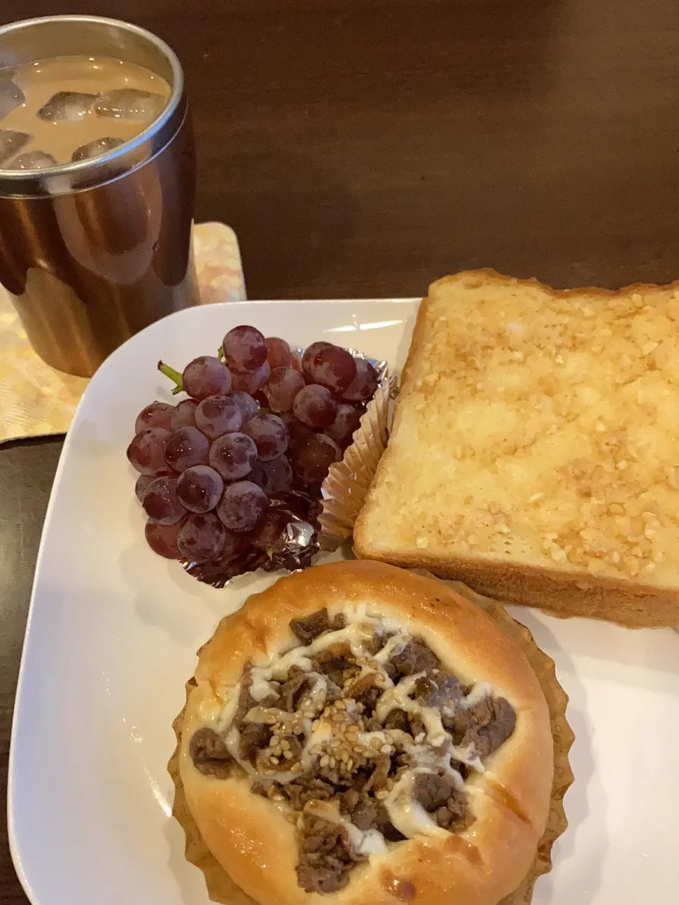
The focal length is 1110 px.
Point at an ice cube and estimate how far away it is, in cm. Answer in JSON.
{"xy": [129, 104], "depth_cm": 35.2}
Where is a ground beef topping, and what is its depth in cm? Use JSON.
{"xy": [356, 739], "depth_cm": 28.2}
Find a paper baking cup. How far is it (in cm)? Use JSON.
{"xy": [355, 471], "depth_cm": 35.2}
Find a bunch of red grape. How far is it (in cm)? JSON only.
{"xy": [245, 447], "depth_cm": 32.5}
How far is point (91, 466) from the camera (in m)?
0.361
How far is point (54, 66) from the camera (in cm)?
36.0
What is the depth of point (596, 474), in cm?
33.7
